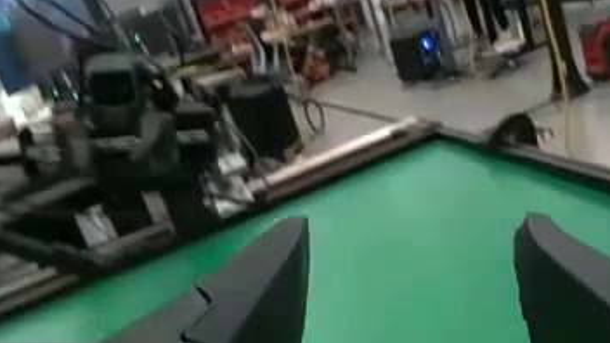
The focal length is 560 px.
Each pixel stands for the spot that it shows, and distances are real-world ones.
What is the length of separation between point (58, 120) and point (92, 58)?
0.224 feet

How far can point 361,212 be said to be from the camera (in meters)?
0.535

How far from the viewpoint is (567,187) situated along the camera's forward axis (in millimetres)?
460

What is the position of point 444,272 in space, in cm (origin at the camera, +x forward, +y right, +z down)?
(40.5, 10.2, 7.4)

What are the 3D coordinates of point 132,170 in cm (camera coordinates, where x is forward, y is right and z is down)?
(55.7, -16.3, -0.2)

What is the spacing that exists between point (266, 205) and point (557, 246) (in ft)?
1.849

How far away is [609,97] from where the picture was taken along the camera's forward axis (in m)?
2.538

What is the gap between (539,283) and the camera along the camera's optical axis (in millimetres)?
87

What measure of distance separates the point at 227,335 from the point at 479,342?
29.9 cm

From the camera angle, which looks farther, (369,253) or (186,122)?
(186,122)

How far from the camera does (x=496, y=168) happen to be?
531 millimetres

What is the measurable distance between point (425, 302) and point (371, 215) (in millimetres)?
150

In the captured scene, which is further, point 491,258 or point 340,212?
point 340,212

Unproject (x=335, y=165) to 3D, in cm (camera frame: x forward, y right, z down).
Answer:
(67.6, 3.8, -0.8)

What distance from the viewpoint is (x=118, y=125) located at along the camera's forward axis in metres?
0.555

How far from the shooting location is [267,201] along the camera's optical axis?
64.5cm

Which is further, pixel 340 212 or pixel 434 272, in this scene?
pixel 340 212

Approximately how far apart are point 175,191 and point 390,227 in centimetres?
28.4

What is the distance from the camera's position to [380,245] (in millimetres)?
470

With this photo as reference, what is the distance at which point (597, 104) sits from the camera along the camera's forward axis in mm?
2522

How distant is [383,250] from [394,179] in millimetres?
137
